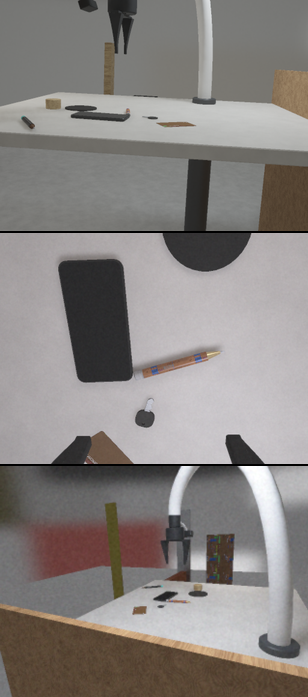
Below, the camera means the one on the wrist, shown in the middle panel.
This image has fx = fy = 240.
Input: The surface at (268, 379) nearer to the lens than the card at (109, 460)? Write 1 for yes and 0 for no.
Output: 1
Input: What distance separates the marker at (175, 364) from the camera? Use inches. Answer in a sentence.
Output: Looking through the camera, the marker at (175, 364) is about 11 inches away.
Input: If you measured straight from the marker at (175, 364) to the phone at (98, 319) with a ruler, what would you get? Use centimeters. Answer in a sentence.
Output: Measured point to point, the marker at (175, 364) and the phone at (98, 319) are 10 centimeters apart.
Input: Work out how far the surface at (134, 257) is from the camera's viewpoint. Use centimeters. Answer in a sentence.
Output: Looking through the camera, the surface at (134, 257) is about 26 centimeters away.
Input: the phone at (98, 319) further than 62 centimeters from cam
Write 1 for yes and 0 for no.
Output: 0
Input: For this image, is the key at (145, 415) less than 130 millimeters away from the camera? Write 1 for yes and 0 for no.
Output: 0
